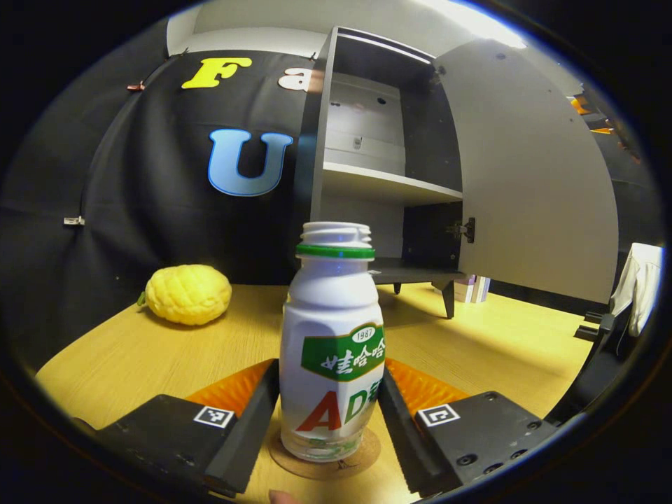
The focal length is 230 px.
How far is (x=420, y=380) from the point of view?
0.099 metres

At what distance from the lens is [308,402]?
8.8 cm

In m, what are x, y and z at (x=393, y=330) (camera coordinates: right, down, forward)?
(0.119, 0.183, 0.423)

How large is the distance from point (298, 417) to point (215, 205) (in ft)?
2.482

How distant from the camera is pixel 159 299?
0.306 meters

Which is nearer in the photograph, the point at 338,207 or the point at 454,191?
the point at 454,191

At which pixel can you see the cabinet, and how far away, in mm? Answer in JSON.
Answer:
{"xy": [368, 189], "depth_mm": 473}

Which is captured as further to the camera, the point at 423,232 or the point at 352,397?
the point at 423,232

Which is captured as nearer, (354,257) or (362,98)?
(354,257)

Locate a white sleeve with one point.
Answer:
[640,283]

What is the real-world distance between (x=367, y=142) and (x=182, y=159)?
657 millimetres

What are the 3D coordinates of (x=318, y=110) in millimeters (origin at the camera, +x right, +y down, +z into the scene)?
(-29, -300, 341)

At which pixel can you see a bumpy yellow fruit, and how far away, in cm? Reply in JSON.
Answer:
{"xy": [187, 294], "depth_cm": 32.5}

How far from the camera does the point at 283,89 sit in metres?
0.713

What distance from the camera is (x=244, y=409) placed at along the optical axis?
7.1cm

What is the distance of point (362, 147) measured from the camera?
0.658 meters

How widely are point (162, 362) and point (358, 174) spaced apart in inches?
18.05

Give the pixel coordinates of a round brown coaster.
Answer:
[361, 458]

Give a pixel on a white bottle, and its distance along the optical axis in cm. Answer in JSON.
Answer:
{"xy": [332, 350], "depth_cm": 8.7}

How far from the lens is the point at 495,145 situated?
330 mm

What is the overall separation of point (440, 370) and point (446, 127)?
0.656 meters

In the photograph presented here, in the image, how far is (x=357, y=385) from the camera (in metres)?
0.090
